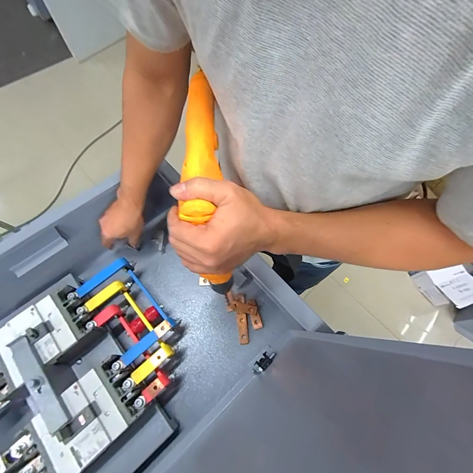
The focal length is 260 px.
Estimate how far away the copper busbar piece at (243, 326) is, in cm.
54.5
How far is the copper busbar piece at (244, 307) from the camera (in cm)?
56.2
